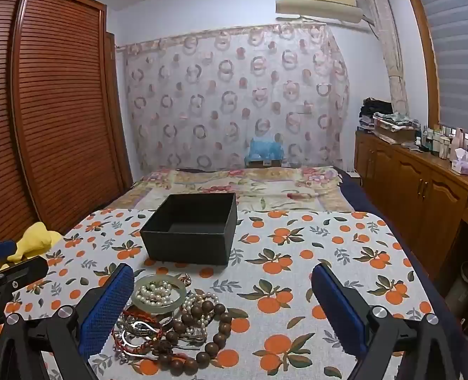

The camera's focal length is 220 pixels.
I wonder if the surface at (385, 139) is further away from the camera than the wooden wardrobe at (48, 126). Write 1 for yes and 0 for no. 1
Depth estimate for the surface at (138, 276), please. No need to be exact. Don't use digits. twenty-eight centimetres
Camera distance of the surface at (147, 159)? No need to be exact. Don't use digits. two hundred thirty-four centimetres
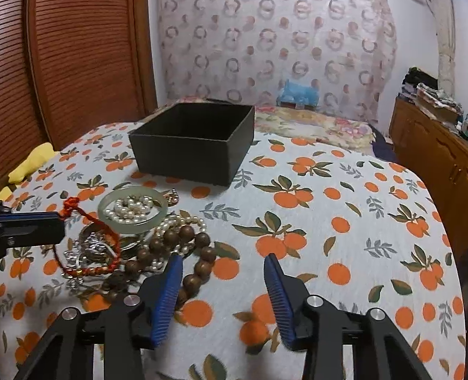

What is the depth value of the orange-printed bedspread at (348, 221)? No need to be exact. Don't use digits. twenty centimetres
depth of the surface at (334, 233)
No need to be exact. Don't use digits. nineteen centimetres
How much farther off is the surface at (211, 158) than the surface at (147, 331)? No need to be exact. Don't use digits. sixteen centimetres
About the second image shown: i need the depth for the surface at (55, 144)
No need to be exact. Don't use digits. seventy-two centimetres
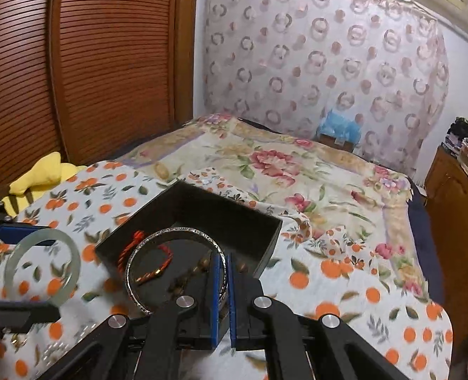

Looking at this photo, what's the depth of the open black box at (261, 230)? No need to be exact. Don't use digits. twenty-one centimetres
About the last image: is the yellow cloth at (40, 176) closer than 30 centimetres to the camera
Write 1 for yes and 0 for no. 0
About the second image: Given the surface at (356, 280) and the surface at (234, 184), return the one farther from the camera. the surface at (234, 184)
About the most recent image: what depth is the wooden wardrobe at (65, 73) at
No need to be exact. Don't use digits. fifty-seven centimetres
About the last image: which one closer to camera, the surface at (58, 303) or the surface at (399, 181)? the surface at (58, 303)
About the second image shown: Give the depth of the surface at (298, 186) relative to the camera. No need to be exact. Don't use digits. twenty-four centimetres
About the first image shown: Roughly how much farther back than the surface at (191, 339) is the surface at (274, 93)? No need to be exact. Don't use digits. one hundred seventy-nine centimetres
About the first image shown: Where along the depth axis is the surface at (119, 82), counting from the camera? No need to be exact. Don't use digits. one hundred ninety-six centimetres
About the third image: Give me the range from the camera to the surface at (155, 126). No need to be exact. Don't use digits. one hundred eighteen centimetres
